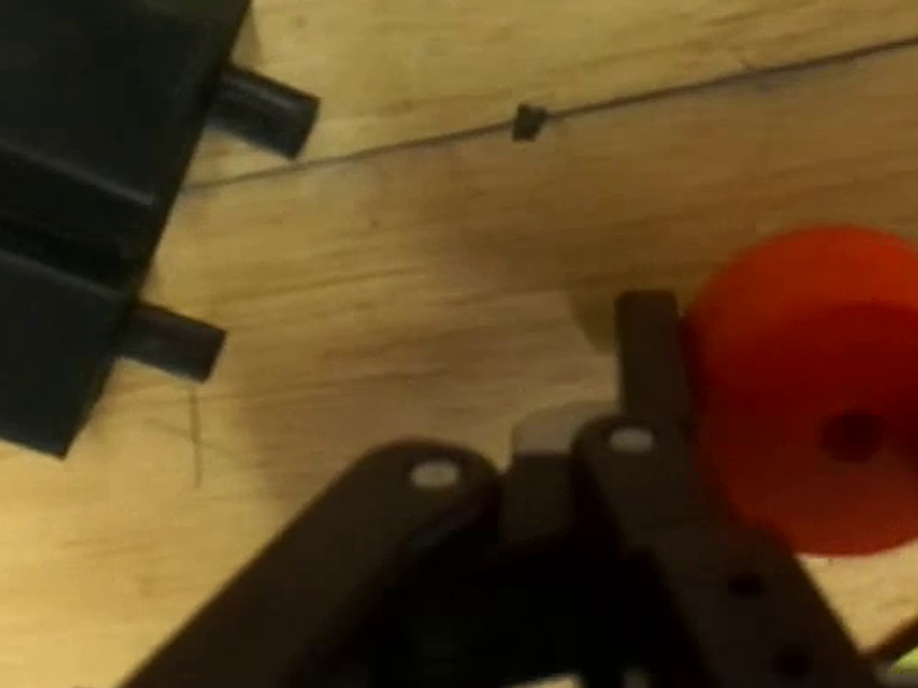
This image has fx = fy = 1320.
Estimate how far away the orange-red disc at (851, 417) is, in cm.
16.1
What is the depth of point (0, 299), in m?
0.16
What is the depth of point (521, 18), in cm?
16.6
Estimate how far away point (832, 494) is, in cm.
15.8
